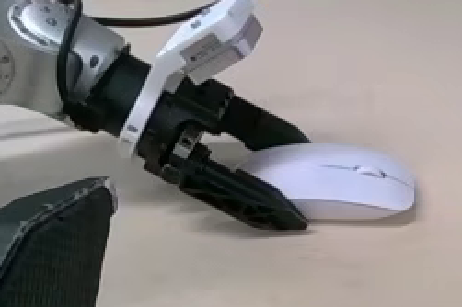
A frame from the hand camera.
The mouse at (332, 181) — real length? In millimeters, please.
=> Approx. 89 millimeters.
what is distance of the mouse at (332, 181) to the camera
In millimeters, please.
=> Approx. 416 millimeters.
